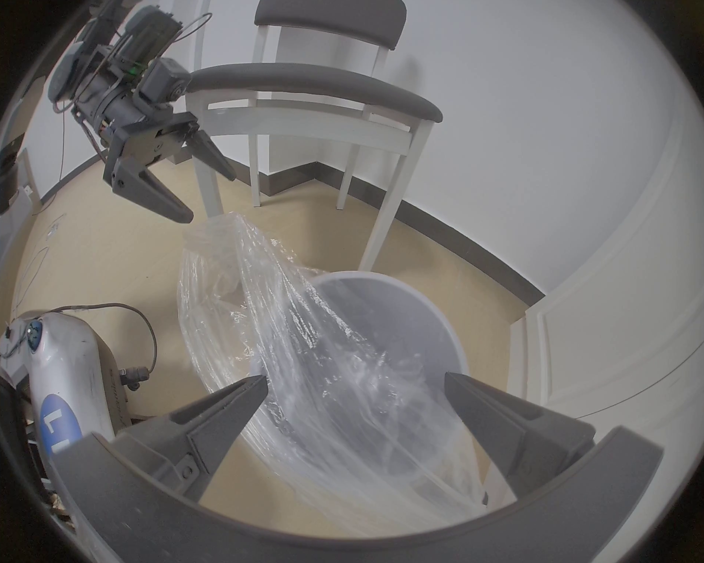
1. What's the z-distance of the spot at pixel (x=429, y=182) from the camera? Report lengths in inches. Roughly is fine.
26 in, roughly.
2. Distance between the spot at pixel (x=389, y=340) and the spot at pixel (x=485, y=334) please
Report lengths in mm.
Around 466 mm, point to point.
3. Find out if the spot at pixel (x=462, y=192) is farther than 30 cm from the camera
yes
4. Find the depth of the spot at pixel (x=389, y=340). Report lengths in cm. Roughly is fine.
Roughly 28 cm from the viewpoint.
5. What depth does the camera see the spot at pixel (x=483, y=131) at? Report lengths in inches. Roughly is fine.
Maybe 17 in.
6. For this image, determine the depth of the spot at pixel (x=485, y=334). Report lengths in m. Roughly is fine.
It's roughly 0.53 m from the lens.
